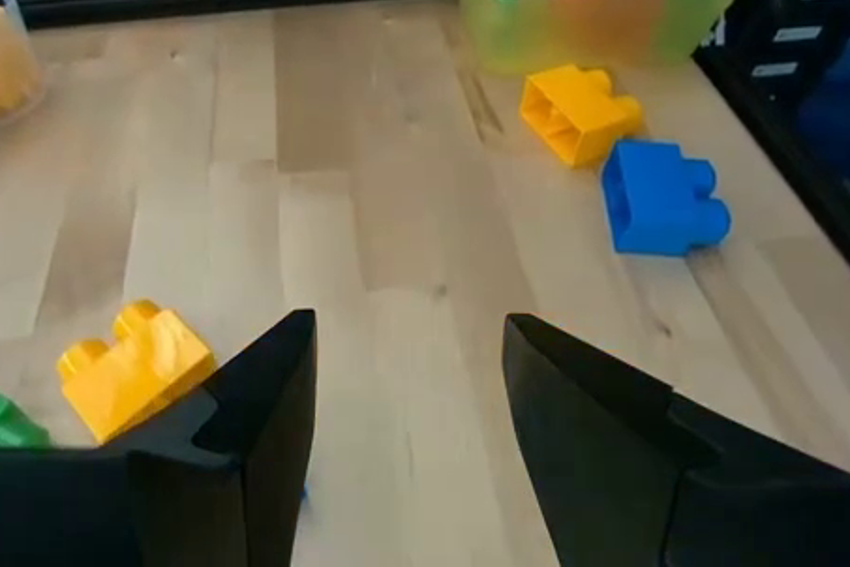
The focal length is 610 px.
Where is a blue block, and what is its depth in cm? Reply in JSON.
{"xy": [668, 220], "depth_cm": 33.6}
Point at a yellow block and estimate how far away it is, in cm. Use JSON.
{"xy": [128, 378], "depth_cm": 28.6}
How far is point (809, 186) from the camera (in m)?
0.384
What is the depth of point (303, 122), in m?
0.441
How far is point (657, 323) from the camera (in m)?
0.330
